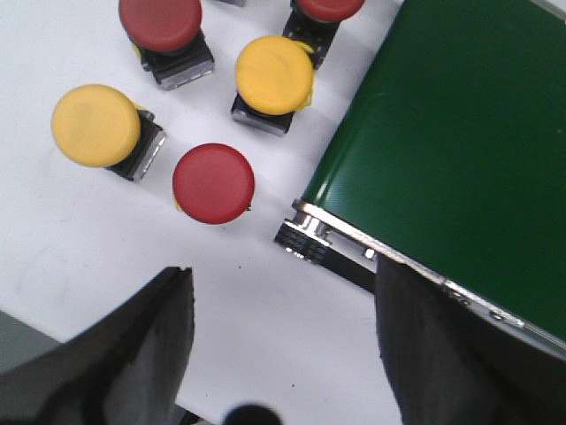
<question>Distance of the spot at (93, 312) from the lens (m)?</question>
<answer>0.268 metres</answer>
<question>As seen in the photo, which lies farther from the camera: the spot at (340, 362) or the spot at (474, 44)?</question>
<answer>The spot at (340, 362)</answer>
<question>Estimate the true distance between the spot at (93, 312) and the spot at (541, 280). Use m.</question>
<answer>0.254 metres</answer>
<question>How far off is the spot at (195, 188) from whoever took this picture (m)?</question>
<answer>0.205 metres</answer>
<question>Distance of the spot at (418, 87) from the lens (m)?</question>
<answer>0.223 metres</answer>
